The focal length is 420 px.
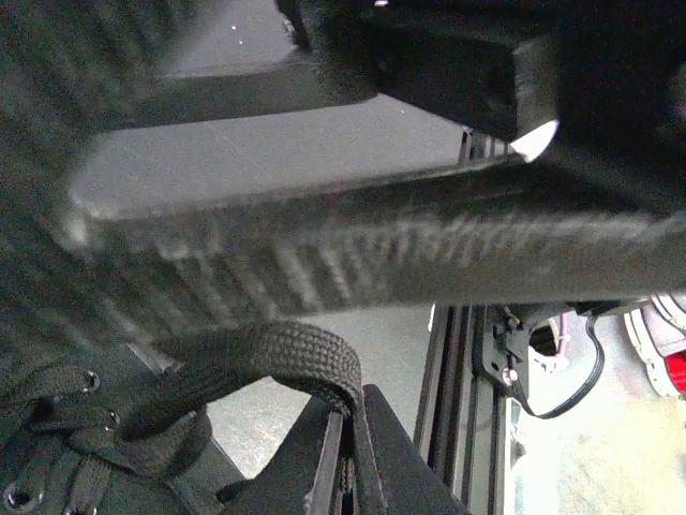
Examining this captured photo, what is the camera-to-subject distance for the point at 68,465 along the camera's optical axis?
0.426 ft

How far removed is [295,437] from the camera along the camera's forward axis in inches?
2.60

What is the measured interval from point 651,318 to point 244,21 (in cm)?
64.9

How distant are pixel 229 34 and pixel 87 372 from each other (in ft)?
0.94

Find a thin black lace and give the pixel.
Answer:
[281, 356]

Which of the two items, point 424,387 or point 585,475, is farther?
point 585,475

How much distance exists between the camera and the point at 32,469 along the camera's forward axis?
0.412 ft

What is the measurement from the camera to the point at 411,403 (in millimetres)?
302

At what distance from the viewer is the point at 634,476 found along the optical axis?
1.545 feet

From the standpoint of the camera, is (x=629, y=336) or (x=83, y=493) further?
(x=629, y=336)

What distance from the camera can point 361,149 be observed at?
1.263 feet

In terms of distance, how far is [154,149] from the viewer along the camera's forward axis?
0.25 metres

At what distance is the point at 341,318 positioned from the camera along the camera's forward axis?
0.29 meters

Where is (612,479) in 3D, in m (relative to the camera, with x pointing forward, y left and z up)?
(0.438, -0.283, -0.229)

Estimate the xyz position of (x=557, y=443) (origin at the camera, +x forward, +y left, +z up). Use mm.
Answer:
(396, -203, -173)

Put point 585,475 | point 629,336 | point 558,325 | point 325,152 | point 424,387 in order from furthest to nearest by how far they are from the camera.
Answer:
point 629,336 → point 558,325 → point 585,475 → point 325,152 → point 424,387

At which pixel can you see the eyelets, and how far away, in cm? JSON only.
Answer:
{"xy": [18, 496], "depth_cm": 12.3}

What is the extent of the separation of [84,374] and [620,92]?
16.3 cm
